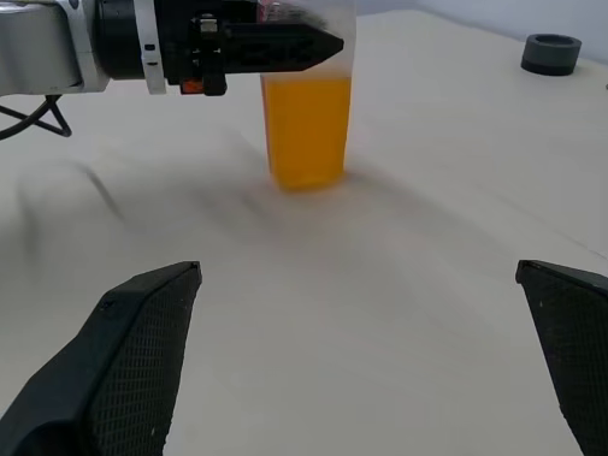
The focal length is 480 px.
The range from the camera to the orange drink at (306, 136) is 34 cm.
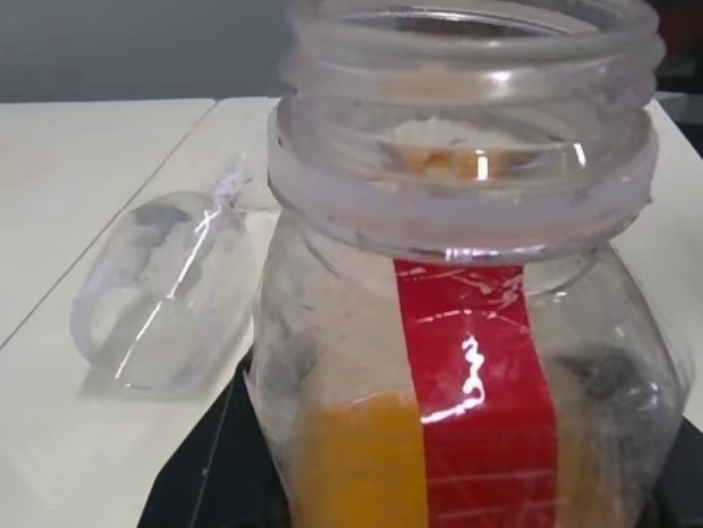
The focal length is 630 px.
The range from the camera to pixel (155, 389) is 28 cm.
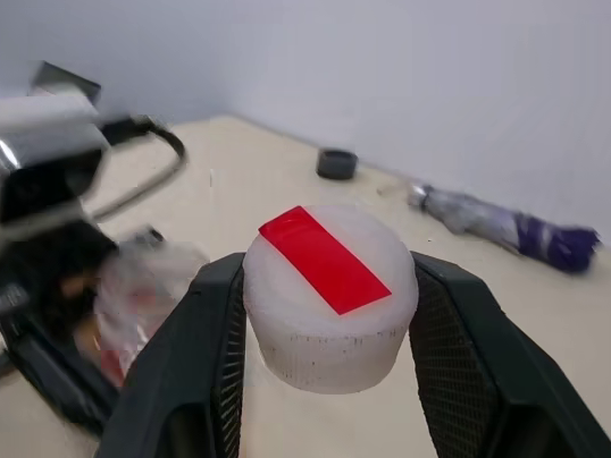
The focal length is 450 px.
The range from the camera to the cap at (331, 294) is 8 cm.
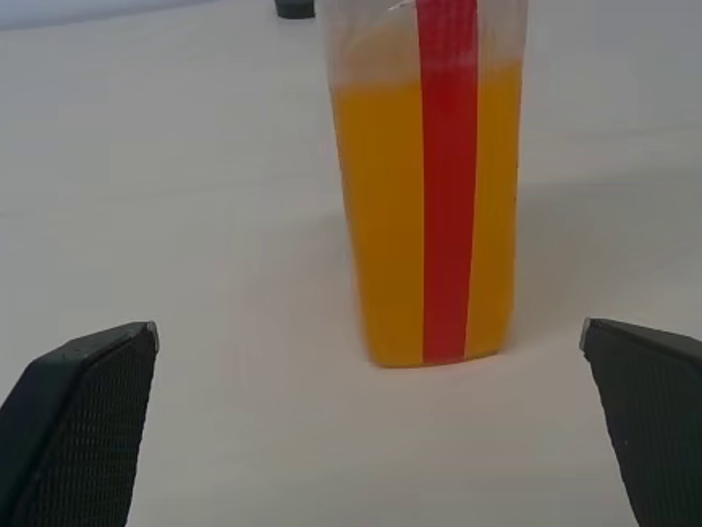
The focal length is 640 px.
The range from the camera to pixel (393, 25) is 14 cm.
